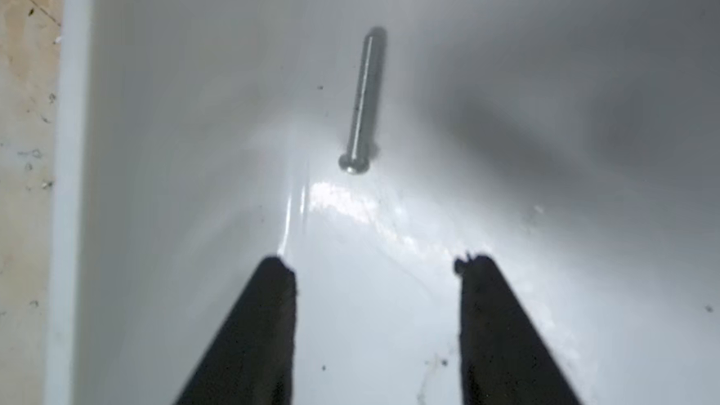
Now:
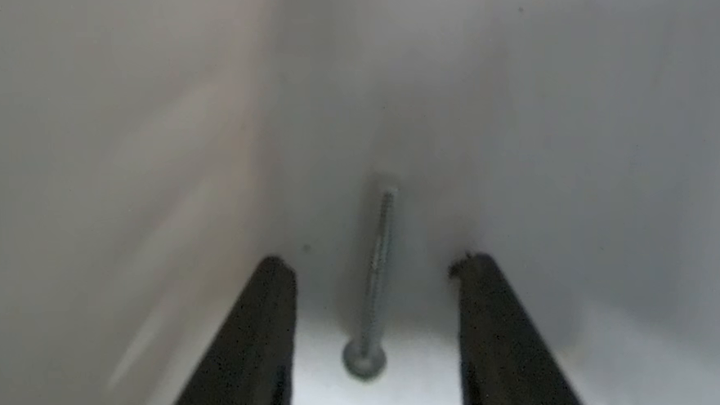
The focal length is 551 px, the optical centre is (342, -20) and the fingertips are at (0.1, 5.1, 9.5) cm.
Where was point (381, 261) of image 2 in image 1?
[367, 87]
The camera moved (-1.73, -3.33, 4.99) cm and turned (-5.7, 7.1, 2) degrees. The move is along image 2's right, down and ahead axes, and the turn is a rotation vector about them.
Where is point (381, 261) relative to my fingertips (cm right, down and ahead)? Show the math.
Same point in image 1: (367, 87)
Lens distortion: small
Without the rotation = (367, 87) rotated by (5.7, -7.1, -2) degrees = (301, 31)
Shift in y = 31 - 261 = -230 px
Pixels from centre = 31 - (-20) = 51 px
Depth = (focal length × move down - pixels from centre × move ahead) / shift = (551 × (-3.33) - 51 × 4.99) / (-230) = (-1834.83 - 254.49) / (-230) = -2089.32 / (-230) = 9.1 cm
Right of the camera ≈ 0.6 cm
Down from the camera ≈ 4.3 cm
Offset = (right, down, depth) - fingertips = (0.6, 4.3, 9.1) - (0.1, 5.1, 9.5) = (0.5, -0.8, -0.4) cm
Would the fingertips close on that exact spot? yes
